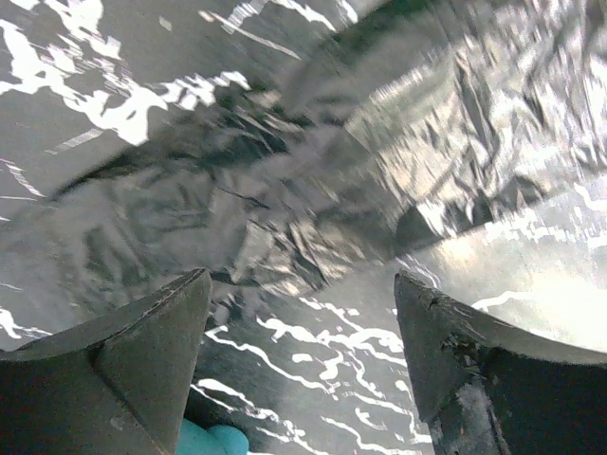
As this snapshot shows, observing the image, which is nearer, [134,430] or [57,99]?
[134,430]

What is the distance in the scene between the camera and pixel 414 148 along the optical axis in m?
0.171

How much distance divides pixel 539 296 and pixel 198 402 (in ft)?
0.745

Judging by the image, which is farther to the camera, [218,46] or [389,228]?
[389,228]

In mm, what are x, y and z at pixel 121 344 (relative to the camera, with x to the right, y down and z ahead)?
(-38, 24, 76)

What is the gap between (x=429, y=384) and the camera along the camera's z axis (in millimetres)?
105

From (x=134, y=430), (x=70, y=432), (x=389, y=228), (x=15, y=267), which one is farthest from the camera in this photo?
(x=15, y=267)

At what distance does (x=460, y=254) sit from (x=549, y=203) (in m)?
0.048

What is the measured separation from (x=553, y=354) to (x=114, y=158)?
18.9 cm

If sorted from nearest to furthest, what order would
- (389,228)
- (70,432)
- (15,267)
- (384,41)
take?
(70,432), (384,41), (389,228), (15,267)

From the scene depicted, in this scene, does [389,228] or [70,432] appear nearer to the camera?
[70,432]

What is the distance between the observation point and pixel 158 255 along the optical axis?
0.204 m

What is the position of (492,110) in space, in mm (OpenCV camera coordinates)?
(83, -53, 162)

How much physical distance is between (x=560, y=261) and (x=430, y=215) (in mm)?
76

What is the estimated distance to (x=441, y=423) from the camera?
0.313 ft

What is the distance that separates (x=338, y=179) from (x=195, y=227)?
0.079 m

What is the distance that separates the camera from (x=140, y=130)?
0.569ft

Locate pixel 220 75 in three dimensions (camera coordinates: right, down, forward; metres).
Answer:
(-0.037, -0.068, 0.161)

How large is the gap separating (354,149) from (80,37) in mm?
128

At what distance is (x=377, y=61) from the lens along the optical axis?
15.5 cm

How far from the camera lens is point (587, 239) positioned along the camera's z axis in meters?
0.187

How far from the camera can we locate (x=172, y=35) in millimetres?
155

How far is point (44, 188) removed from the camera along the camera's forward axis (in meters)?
0.189
